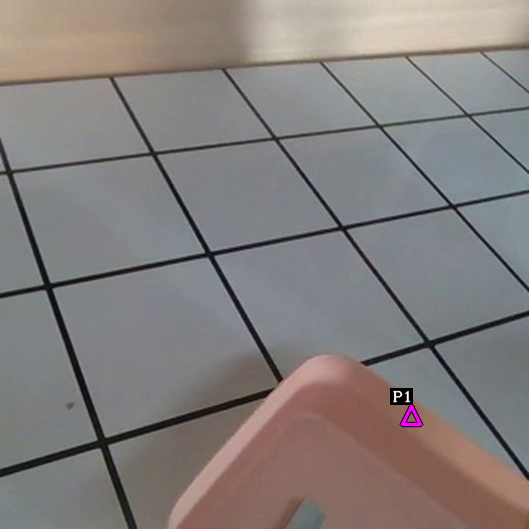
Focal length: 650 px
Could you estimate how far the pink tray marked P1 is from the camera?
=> Roughly 30.0 centimeters
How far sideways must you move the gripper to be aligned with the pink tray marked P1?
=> Right 9.1 centimeters
